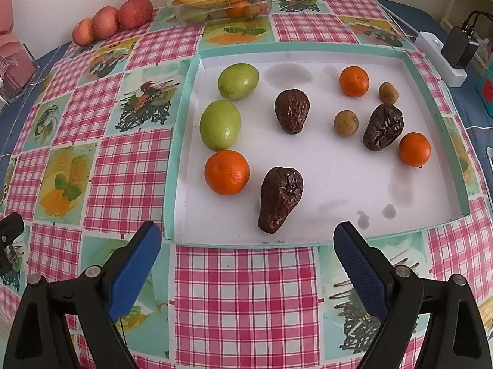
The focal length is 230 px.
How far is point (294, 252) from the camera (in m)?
0.176
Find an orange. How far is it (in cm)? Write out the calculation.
Pixel: (227, 171)
Edges: (204, 172), (250, 172)
Size in the image = 250 - 204 = 46 px
Actual size ≈ 3.7 cm
Depth = focal length · actual size / size in the image = 230 · 3.7 / 46 = 18.5 cm
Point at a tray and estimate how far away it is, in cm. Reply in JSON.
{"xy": [357, 185], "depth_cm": 19.2}
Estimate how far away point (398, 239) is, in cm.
16.6
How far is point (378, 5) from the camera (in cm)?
34.6
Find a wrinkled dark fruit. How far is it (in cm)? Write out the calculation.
Pixel: (283, 183)
Edges: (278, 229), (284, 167)
Size in the image = √((284 - 278)² + (229 - 167)²) = 62 px
Actual size ≈ 4.9 cm
Depth = focal length · actual size / size in the image = 230 · 4.9 / 62 = 18.2 cm
